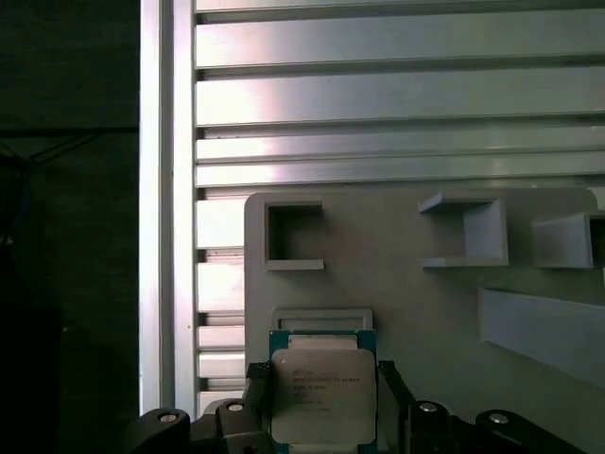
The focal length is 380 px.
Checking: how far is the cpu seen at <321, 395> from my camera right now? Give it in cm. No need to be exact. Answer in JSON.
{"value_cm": 15}
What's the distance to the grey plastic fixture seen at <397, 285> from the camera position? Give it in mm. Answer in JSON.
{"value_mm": 228}
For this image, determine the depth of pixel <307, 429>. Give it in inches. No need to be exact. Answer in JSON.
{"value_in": 6}
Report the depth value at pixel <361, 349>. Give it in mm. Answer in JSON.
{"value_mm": 157}
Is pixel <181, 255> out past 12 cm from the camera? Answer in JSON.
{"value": true}
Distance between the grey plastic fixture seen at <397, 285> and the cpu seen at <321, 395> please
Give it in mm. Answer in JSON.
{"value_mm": 98}
